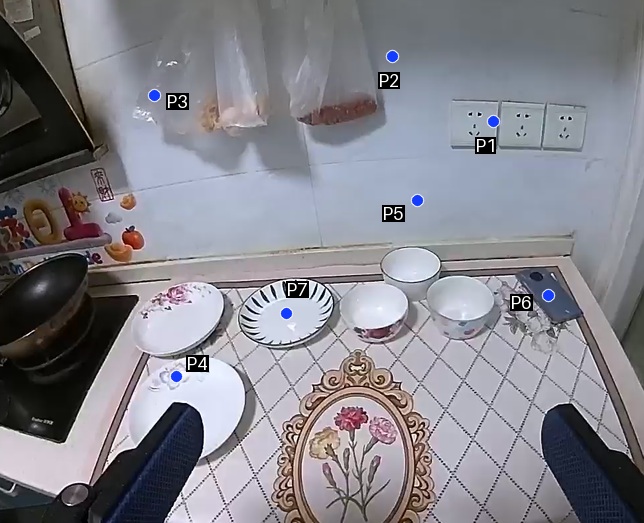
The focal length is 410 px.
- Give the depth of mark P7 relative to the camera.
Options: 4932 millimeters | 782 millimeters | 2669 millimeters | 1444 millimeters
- 782 millimeters
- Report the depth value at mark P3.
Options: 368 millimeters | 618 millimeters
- 618 millimeters
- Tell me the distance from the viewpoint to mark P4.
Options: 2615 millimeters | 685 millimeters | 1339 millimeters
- 685 millimeters
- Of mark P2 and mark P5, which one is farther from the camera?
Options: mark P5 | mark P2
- mark P5
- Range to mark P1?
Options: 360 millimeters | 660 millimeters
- 660 millimeters
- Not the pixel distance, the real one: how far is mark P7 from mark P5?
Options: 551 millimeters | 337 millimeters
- 337 millimeters
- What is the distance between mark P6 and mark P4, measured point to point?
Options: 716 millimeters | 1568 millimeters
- 716 millimeters
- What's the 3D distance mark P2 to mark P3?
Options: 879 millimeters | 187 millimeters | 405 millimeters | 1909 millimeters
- 405 millimeters
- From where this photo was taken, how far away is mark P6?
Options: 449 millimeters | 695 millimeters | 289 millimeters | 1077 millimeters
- 695 millimeters
